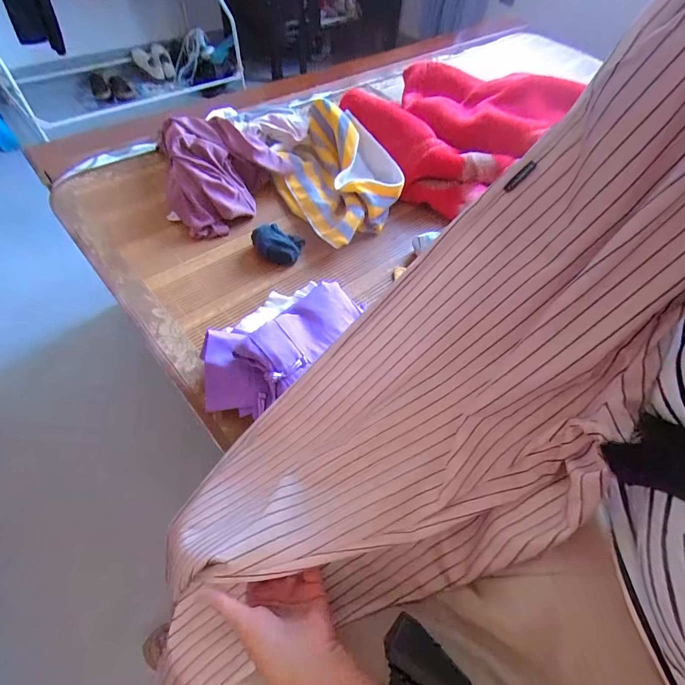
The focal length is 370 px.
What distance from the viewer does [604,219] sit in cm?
24.0

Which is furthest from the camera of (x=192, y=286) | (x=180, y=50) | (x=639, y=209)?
(x=180, y=50)

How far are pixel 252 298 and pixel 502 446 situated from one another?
0.462m

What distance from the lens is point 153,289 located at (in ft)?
2.040

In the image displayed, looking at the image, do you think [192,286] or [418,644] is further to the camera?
[192,286]

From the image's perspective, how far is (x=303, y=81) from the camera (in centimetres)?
107.1

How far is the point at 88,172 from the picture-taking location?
785 mm

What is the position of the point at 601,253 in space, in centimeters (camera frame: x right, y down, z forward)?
(17.5, -6.0, 24.7)

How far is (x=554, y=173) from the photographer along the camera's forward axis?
26.0cm

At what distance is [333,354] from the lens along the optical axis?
0.394 metres

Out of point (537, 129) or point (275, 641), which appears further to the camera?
point (537, 129)

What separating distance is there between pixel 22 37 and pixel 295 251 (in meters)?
2.060

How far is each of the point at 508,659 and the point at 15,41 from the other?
8.790 ft

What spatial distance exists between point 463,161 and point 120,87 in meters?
2.305

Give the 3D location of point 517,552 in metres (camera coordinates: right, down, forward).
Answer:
(0.139, 0.167, 0.289)

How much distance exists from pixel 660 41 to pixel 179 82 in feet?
8.109

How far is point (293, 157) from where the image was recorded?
2.701ft

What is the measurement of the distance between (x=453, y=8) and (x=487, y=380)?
256.1cm

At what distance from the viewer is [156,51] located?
213.5 centimetres

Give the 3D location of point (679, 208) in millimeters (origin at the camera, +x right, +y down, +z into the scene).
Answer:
(199, -79, 216)

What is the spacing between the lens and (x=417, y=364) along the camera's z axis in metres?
0.358

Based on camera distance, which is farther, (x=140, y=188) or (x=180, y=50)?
(x=180, y=50)

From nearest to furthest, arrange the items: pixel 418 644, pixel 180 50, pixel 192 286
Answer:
pixel 418 644
pixel 192 286
pixel 180 50
